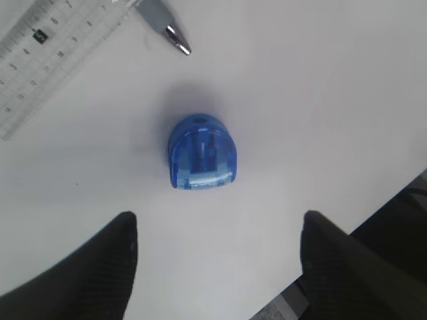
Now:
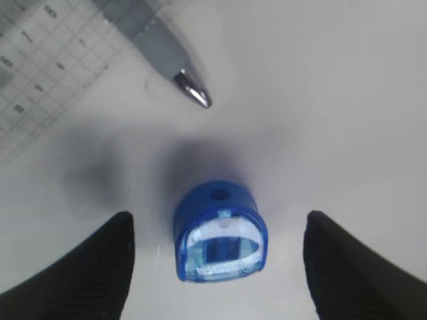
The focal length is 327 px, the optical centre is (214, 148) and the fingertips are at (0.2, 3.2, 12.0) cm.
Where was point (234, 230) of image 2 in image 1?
[211, 146]
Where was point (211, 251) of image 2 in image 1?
[195, 164]
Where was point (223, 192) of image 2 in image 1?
[203, 119]
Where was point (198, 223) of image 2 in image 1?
[183, 138]
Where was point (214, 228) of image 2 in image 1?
[196, 143]
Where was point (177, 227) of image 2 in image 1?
[169, 148]
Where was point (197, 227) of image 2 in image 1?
[183, 142]
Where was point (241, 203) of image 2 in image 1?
[215, 125]
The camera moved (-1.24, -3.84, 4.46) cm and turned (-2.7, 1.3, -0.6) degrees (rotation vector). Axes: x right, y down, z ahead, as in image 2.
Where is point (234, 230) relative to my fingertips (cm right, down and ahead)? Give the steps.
Same point in image 1: (211, 146)
Lens distortion: small
Without the rotation = (211, 146) rotated by (2.7, -1.3, 0.6) degrees = (204, 130)
Shift in y = 130 - 230 = -100 px
Pixels from centre = 130 - 148 = -18 px
Depth = (focal length * move down - pixels from centre * move ahead) / shift = (327 * (-3.84) - (-18) * 4.46) / (-100) = (-1255.68 - (-80.28)) / (-100) = -1175.4 / (-100) = 11.8 cm
Right of the camera = (x - centre x) * depth / focal length = (234 - 214) * 11.8 / 327 = 0.7 cm
Down from the camera = (y - centre y) * depth / focal length = (230 - 148) * 11.8 / 327 = 3.0 cm
Offset = (right, down, depth) - fingertips = (0.7, 3.0, 11.8) - (0.2, 3.2, 12.0) = (0.5, -0.2, -0.2) cm
Would closing now pinch that exact spot? yes
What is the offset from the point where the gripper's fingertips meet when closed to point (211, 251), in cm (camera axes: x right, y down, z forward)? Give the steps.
Same point in image 1: (195, 164)
Lens distortion: small
Without the rotation = (195, 164) rotated by (2.7, -1.3, 0.6) degrees = (187, 148)
Shift in y = 148 - 251 = -103 px
Pixels from centre = 148 - 148 = 0 px
Depth = (focal length * move down - pixels from centre * move ahead) / shift = (327 * (-3.84) - 0 * 4.46) / (-103) = (-1255.68 - 0) / (-103) = -1255.68 / (-103) = 12.2 cm
Right of the camera = (x - centre x) * depth / focal length = (211 - 214) * 12.2 / 327 = -0.1 cm
Down from the camera = (y - centre y) * depth / focal length = (251 - 148) * 12.2 / 327 = 3.8 cm
Offset = (right, down, depth) - fingertips = (-0.1, 3.8, 12.2) - (0.2, 3.2, 12.0) = (-0.3, 0.6, 0.2) cm
Would closing now pinch that exact spot? yes
